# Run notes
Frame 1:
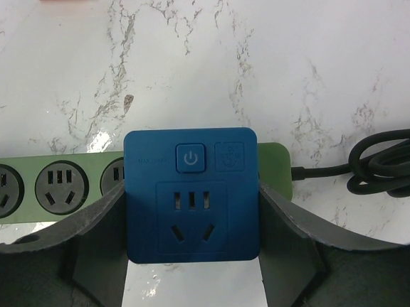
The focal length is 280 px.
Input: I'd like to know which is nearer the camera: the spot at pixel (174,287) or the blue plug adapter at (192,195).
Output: the blue plug adapter at (192,195)
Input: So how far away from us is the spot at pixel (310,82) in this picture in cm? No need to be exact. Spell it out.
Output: twenty-two centimetres
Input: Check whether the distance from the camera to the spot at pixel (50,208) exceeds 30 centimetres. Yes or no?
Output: no
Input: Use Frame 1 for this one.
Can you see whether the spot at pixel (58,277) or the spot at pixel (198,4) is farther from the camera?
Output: the spot at pixel (198,4)
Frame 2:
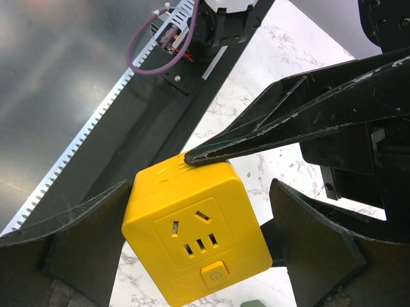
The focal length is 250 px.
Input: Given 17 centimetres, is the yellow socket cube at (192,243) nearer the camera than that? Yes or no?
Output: yes
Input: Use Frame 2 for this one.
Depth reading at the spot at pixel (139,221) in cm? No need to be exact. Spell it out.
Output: eleven centimetres
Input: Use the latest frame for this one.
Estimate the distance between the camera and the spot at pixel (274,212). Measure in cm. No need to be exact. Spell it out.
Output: fourteen centimetres
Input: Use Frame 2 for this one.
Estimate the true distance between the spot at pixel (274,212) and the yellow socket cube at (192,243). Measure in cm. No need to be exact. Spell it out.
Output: five centimetres
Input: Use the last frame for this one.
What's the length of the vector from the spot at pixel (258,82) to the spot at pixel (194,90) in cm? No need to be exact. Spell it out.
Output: fifteen centimetres
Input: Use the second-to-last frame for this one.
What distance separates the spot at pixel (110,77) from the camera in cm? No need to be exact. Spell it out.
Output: twenty-two centimetres
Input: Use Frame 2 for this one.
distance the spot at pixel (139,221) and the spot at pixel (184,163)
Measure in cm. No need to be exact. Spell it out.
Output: four centimetres
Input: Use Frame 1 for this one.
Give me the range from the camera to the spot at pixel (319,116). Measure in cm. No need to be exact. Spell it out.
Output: twenty-two centimetres
